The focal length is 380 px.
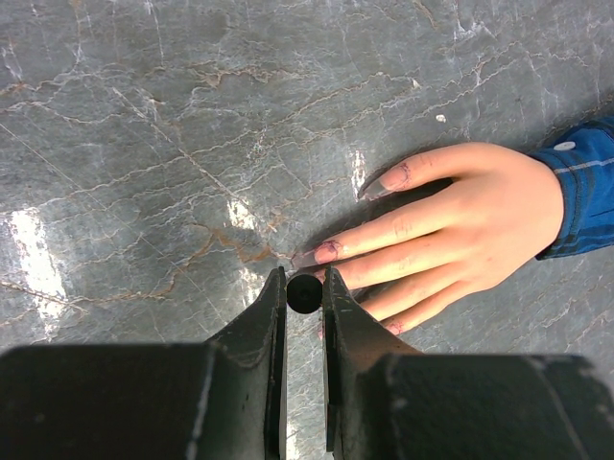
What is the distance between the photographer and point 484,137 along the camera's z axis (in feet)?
0.803

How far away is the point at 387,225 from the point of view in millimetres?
192

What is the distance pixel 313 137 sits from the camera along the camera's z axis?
0.190 meters

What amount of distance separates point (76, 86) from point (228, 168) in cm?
6.6

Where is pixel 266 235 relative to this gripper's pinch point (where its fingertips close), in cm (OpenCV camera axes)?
(-2.1, -1.7, 3.6)

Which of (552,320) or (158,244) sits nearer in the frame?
(158,244)

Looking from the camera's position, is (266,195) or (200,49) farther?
(266,195)

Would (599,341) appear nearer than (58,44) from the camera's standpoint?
No

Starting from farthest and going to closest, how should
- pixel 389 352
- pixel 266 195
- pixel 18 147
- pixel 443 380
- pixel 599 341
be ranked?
pixel 599 341 > pixel 266 195 > pixel 18 147 > pixel 389 352 > pixel 443 380

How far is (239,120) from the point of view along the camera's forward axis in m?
0.172

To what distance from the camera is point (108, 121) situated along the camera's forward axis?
149 mm

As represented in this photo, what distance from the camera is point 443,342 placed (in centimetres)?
25.5

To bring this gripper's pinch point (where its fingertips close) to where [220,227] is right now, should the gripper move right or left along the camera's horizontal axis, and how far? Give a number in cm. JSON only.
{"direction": "left", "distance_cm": 4.1}

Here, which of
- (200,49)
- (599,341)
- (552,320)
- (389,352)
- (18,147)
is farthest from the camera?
(599,341)

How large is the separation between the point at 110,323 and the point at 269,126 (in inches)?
4.43

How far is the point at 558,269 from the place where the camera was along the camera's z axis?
30.5cm

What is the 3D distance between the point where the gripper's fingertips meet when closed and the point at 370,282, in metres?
0.055

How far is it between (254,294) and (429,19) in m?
0.181

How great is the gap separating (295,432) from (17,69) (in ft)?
0.695

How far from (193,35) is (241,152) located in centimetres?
5.2

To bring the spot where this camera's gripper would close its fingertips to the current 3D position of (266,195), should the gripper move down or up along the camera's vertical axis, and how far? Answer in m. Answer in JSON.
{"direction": "up", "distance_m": 0.036}

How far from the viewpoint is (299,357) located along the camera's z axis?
0.205 metres

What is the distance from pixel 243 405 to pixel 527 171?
0.719ft

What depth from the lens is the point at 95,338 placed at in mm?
158

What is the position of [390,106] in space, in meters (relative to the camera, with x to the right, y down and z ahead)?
(0.043, -0.069, 0.208)

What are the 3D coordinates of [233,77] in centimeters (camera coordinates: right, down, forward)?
(-3.5, -6.9, 16.8)

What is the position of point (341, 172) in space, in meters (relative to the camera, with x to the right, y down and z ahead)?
(0.015, -0.031, 0.200)
